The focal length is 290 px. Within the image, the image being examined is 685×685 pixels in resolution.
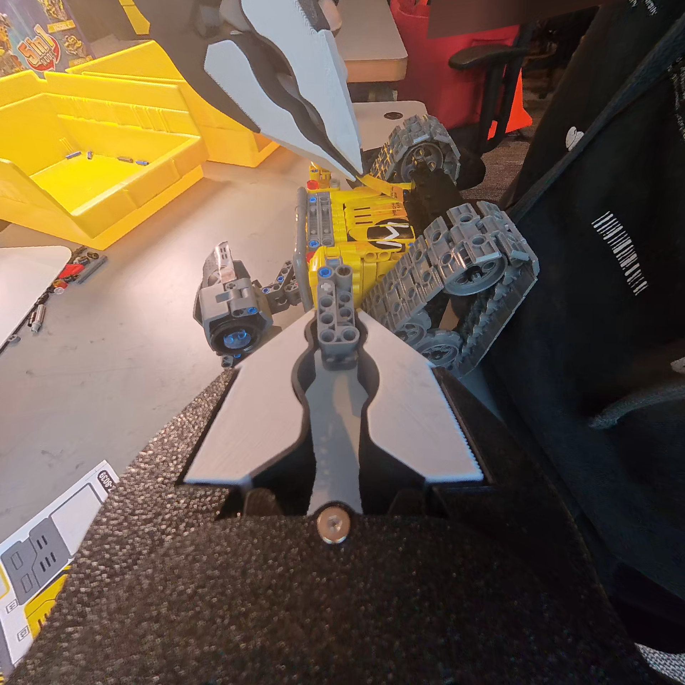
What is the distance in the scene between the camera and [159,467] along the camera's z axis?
65 millimetres

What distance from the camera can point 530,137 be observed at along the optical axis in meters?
2.06

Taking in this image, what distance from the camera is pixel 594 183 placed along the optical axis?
163 millimetres

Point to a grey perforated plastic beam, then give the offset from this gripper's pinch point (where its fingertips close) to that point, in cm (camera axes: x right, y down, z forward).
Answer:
(335, 311), offset (-0.3, 0.2, -3.9)

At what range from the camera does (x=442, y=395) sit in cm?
8.6

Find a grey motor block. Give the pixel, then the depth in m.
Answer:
(231,307), 0.165 m

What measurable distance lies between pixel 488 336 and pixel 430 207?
0.273 ft

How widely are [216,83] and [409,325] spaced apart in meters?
0.18

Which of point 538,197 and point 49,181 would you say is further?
point 49,181

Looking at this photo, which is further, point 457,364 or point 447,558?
point 457,364

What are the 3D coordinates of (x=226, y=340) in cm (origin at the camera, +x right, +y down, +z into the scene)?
(-7.1, -0.1, 17.6)

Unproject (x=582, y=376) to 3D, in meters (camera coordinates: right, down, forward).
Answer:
(0.134, 0.019, 0.161)

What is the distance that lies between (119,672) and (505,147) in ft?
8.74

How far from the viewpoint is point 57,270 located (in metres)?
0.31

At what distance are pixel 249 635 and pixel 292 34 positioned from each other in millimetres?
213

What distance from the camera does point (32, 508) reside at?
184 millimetres

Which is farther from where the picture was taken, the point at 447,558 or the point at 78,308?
the point at 78,308

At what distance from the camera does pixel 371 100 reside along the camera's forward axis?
0.63 meters

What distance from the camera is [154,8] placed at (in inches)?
5.79
